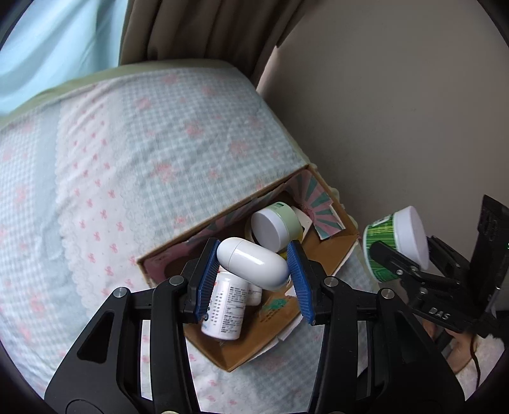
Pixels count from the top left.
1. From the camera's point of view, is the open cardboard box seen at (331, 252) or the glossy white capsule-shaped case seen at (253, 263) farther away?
the open cardboard box
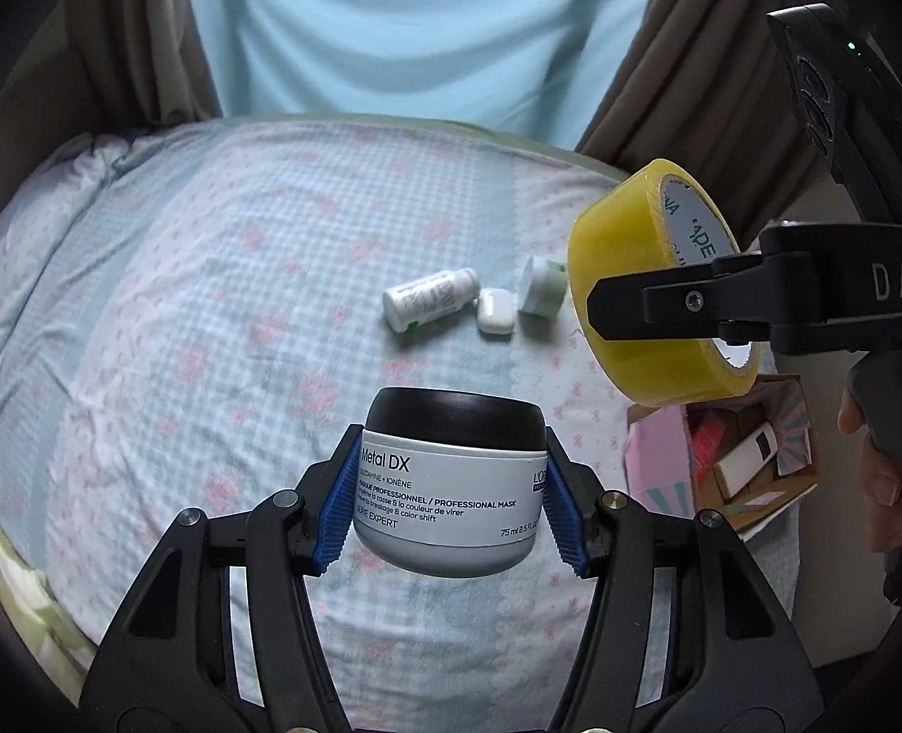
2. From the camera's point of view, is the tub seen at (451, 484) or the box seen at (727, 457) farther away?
the box
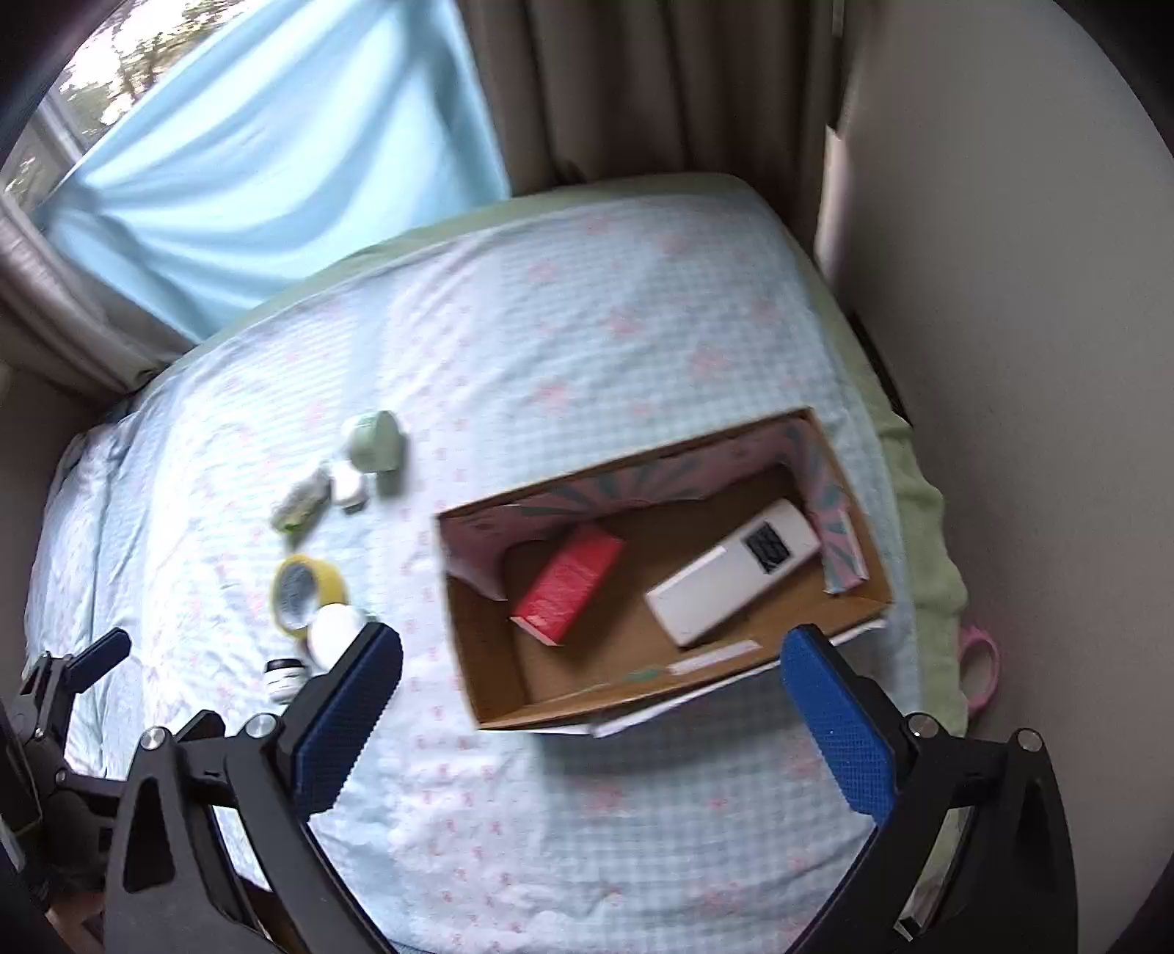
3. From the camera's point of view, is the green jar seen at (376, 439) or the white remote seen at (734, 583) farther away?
the green jar
